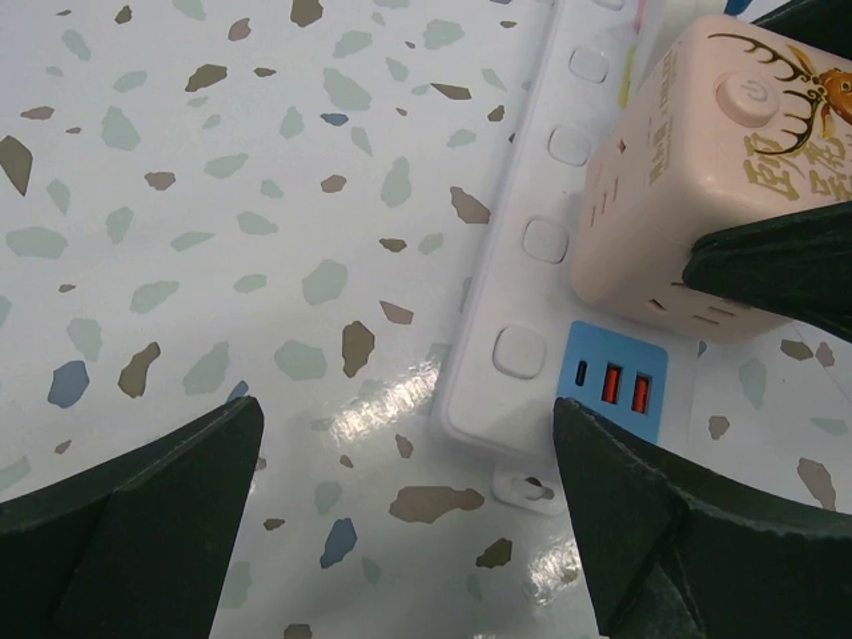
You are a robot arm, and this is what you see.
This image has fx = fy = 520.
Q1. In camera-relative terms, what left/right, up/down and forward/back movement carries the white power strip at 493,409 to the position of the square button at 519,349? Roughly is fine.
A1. right 1 cm, then up 2 cm, then forward 1 cm

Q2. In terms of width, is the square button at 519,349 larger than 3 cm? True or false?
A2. false

